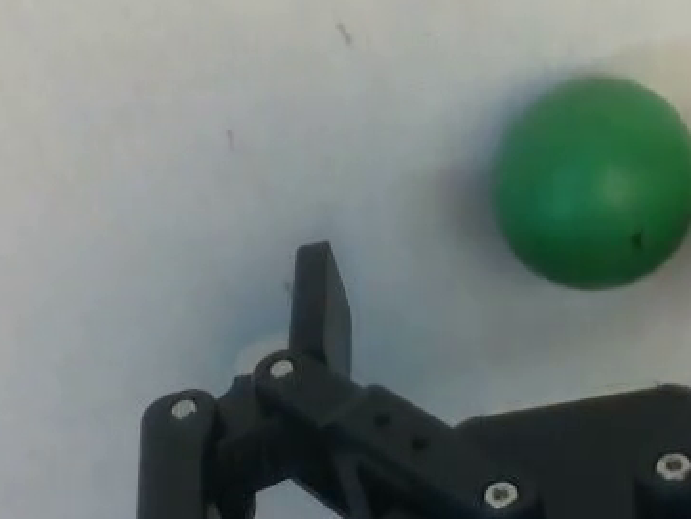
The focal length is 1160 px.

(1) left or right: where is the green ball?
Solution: right
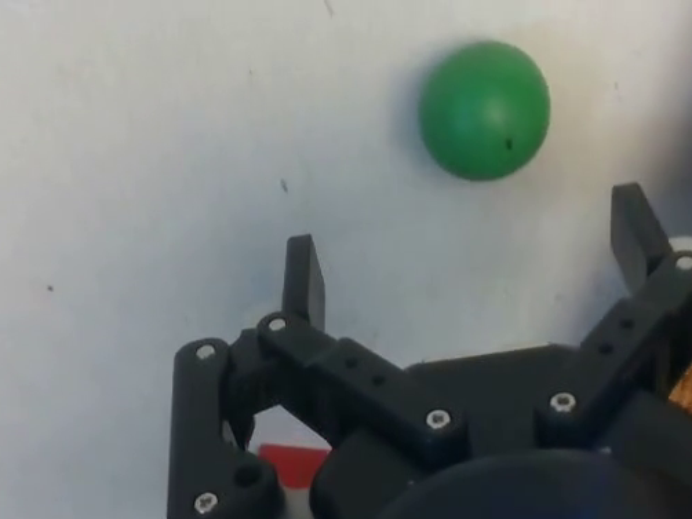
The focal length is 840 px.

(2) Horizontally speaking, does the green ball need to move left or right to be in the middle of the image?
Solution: left
